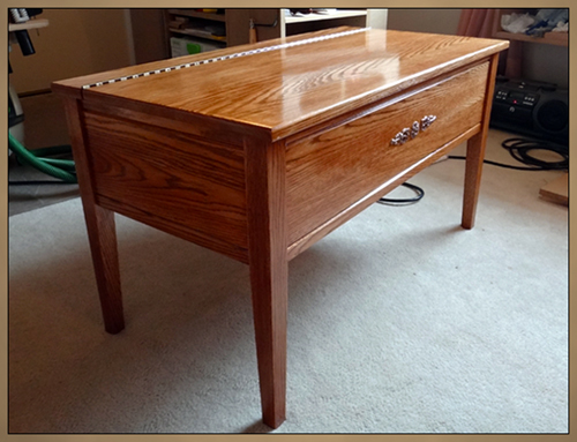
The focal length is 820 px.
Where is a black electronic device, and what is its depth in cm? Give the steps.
Position in the image: (531, 110)
Opposite edges: (493, 96), (568, 122)
Apparent size = sqrt((568 - 493)**2 + (122 - 96)**2) = 79 px
Actual size ~ 30.0 cm
Distance from the camera = focal length * actual size / apparent size = 820 * 30.0 / 79 = 311.4 cm
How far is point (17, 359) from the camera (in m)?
1.924
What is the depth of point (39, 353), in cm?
194.2
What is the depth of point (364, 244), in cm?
235.6
